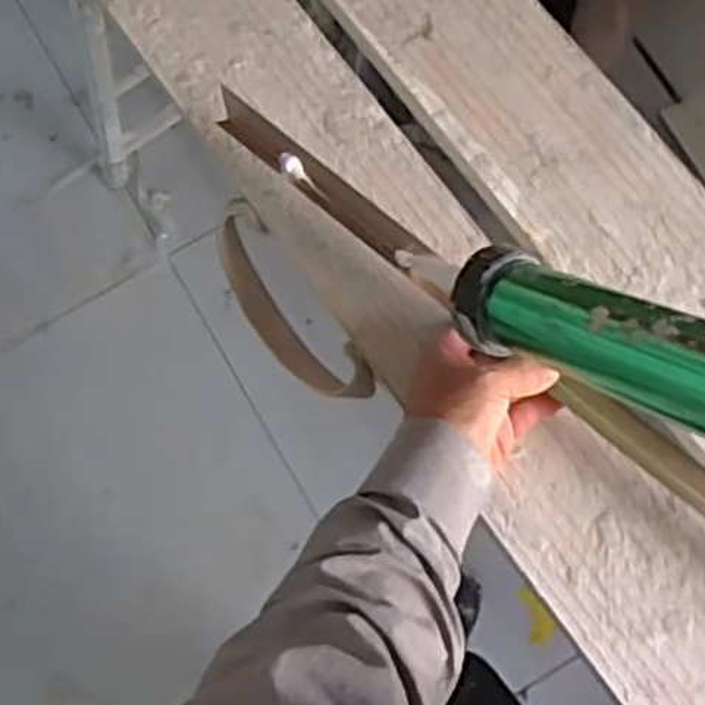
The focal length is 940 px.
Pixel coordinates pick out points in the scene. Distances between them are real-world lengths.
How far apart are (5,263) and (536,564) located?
1.021 metres

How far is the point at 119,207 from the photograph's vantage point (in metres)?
1.380

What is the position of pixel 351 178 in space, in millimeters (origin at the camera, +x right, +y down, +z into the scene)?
(-1, -126, 676)

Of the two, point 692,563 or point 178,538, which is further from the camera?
point 178,538

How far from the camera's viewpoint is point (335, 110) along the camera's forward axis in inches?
26.83

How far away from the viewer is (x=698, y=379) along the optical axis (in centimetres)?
43.3

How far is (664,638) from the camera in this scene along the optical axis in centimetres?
61.7

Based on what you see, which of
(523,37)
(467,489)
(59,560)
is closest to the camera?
(467,489)

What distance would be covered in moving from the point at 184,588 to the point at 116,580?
99 mm

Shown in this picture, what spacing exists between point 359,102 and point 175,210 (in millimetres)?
758

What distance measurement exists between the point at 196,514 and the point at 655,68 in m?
0.966

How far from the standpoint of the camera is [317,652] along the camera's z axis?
392 millimetres

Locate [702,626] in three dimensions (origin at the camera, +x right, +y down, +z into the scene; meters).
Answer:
(0.220, 0.172, 0.619)

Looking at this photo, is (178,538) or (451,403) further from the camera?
(178,538)

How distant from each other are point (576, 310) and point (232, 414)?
937 mm

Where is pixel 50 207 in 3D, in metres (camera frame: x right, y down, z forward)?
(-0.454, -0.217, 1.376)

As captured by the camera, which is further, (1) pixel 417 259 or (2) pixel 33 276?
(2) pixel 33 276

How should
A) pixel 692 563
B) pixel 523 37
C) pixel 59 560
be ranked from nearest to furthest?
pixel 692 563 → pixel 523 37 → pixel 59 560

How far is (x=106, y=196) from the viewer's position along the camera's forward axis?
1.377 metres

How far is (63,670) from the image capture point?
4.461 ft

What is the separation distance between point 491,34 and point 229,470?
0.851 metres

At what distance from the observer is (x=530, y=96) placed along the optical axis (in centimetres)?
68.2

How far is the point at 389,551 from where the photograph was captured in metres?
0.497
